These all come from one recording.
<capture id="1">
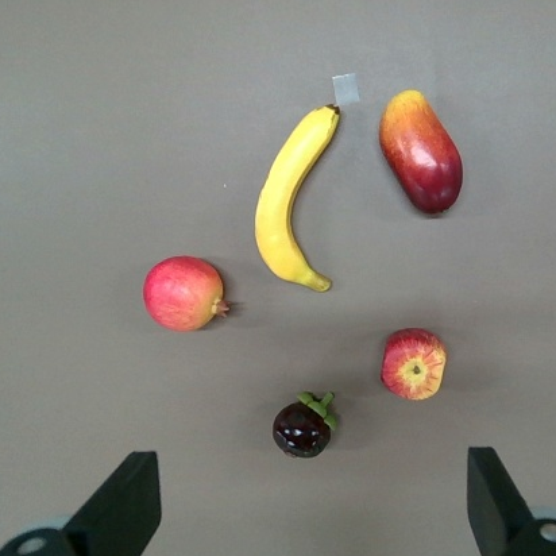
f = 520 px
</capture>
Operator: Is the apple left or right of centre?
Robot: Right.
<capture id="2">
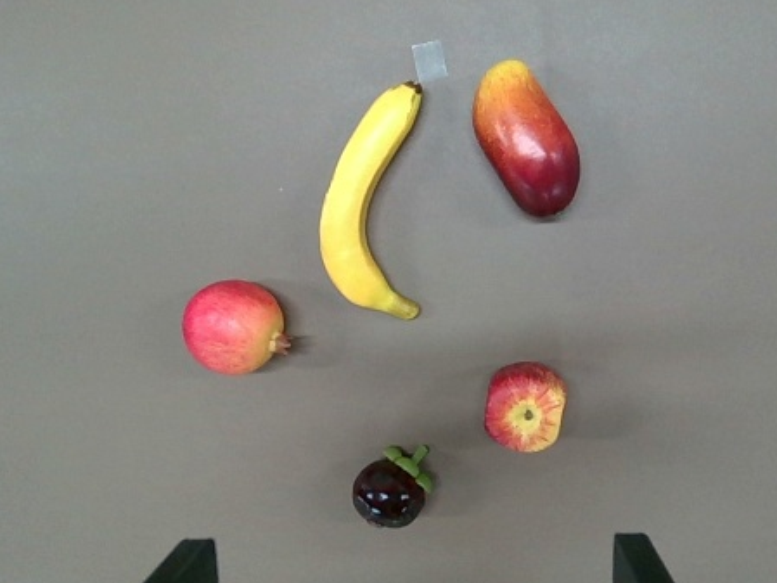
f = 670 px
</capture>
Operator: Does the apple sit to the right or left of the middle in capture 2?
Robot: Right.
